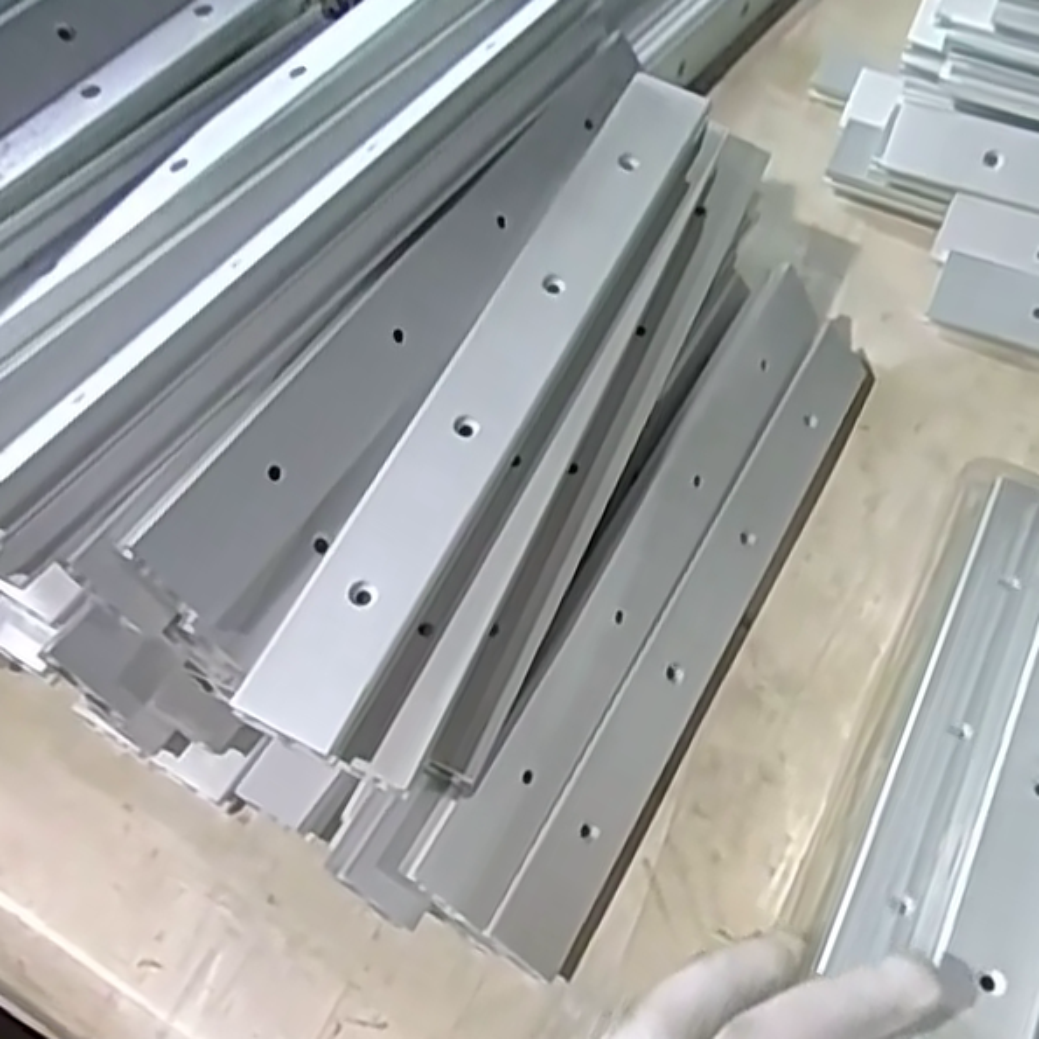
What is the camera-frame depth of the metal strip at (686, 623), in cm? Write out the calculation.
Opposite edges: (846, 336), (526, 964)
True size across the view ≈ 24.1 cm
Apparent size = sqrt((846 - 526)^2 + (964 - 336)^2) = 705 px
Focal length ≈ 1100 px
Depth = focal length * true size / apparent size = 1100 * 24.1 / 705 = 37.6 cm
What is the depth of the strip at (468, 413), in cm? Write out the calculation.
Opposite edges: (699, 95), (289, 739)
True size across the view ≈ 22.8 cm
Apparent size = sqrt((699 - 289)^2 + (739 - 95)^2) = 763 px
Depth = focal length * true size / apparent size = 1100 * 22.8 / 763 = 32.9 cm
